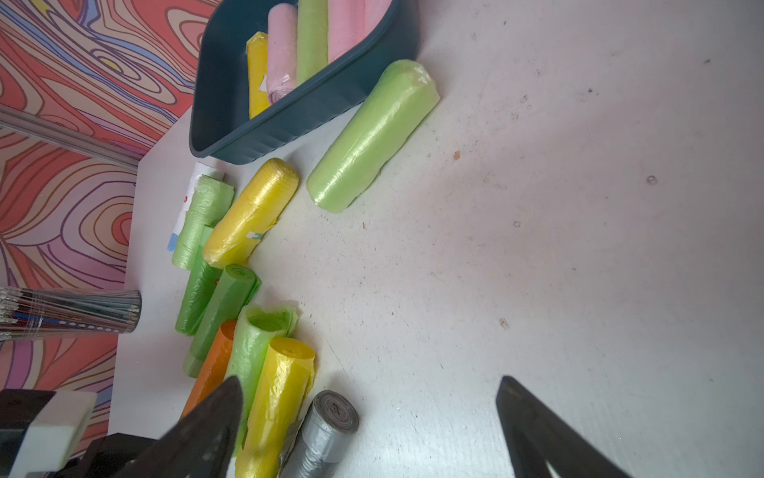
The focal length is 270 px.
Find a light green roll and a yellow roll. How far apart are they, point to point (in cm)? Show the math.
Light green roll: at (237, 287), depth ≈ 34.4 cm
Yellow roll: at (258, 206), depth ≈ 33.3 cm
Offset across the image ≈ 10.1 cm
Depth offset = 34.4 - 33.3 = 1.1 cm
Distance = √(offset across the image² + depth offset²) = √(10.1² + 1.1²) = 10.2 cm
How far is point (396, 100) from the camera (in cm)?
24.1
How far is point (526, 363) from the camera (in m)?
0.189
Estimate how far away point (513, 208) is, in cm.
21.0
